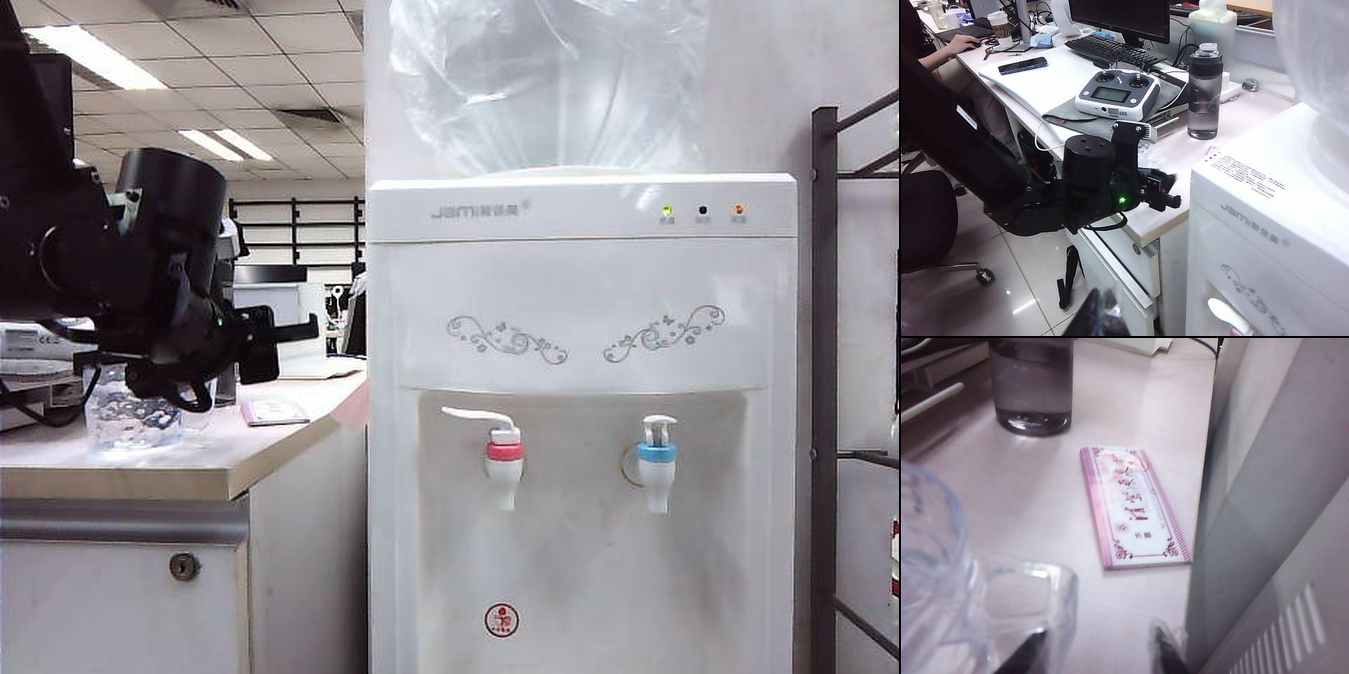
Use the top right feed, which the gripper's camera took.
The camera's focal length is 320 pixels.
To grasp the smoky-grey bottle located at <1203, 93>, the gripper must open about 7cm.
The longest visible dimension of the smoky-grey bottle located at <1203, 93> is 21cm.
